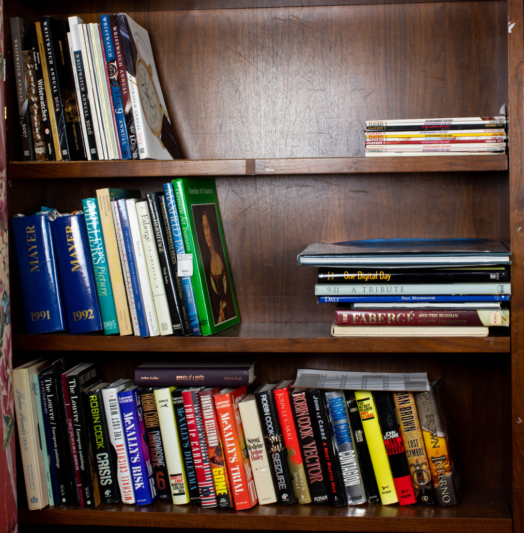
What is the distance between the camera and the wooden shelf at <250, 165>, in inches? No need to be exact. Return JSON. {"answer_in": 54}
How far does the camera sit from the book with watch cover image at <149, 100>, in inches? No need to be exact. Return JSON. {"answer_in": 57}
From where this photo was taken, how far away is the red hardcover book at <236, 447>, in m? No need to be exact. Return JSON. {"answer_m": 1.41}
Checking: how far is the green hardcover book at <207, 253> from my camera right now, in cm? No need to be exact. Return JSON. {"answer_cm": 145}
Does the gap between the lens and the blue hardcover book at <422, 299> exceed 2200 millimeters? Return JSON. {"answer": false}
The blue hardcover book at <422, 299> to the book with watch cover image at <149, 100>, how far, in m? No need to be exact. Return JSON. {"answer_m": 0.66}
